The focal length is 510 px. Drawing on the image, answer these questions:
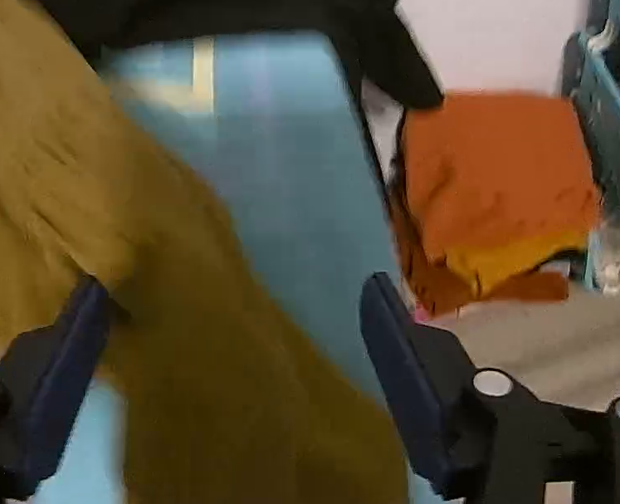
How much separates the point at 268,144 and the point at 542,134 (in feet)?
1.65

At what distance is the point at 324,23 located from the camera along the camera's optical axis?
25.7 cm

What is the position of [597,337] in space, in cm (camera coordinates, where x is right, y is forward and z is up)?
(47.1, 73.8, -15.8)

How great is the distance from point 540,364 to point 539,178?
1.051 ft

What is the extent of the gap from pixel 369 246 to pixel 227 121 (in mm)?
93

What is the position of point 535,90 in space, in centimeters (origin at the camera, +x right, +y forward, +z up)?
(34.0, 67.4, 22.1)

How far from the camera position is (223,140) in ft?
0.77

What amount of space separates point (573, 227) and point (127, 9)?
0.56 metres

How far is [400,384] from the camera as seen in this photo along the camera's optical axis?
3.85 inches

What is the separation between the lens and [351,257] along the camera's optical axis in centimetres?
21.2

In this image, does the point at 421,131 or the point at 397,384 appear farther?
the point at 421,131

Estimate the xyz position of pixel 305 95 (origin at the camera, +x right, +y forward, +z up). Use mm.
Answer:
(-1, 238, 75)

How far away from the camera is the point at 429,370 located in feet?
0.30

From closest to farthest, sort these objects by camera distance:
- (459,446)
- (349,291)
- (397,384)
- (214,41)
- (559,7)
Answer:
(459,446)
(397,384)
(349,291)
(214,41)
(559,7)

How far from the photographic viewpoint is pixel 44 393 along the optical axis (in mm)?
79

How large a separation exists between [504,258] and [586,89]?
246 mm

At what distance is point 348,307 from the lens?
0.21 meters

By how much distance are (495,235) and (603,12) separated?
334 millimetres

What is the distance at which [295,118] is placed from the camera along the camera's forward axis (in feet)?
0.77

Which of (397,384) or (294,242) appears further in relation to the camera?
(294,242)

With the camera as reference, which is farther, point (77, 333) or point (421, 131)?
point (421, 131)

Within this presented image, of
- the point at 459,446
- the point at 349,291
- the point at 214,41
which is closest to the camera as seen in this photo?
the point at 459,446

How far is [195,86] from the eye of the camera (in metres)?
0.25
